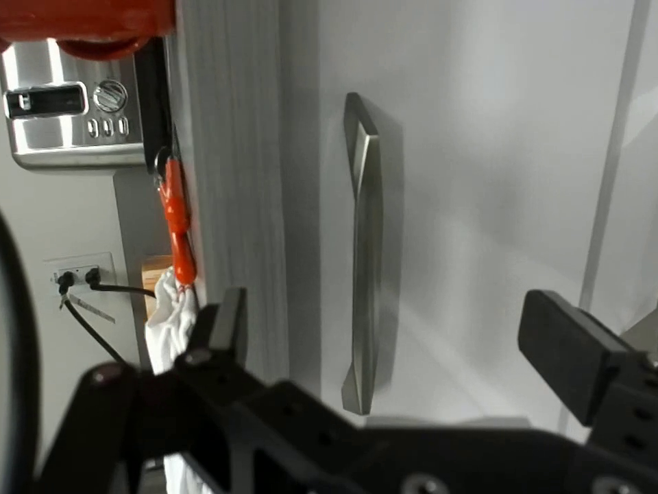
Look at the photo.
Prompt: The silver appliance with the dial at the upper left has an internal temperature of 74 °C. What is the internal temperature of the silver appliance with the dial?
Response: It is 74 °C.

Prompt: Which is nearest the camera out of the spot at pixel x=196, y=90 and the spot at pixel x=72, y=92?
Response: spot at pixel x=196, y=90

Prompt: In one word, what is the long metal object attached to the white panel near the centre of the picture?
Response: Handle

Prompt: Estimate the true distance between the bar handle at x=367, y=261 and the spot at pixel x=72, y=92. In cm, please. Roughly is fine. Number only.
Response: 42

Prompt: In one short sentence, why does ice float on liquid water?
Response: Ice floats because it is less dense than liquid water.

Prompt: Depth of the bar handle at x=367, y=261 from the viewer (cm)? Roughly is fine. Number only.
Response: 26

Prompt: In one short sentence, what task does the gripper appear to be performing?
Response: The gripper appears to be approaching a handle in order to open a drawer or cabinet.

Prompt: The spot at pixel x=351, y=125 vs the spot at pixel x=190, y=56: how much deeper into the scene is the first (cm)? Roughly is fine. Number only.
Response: 4

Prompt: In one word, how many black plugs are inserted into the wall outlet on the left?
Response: Two

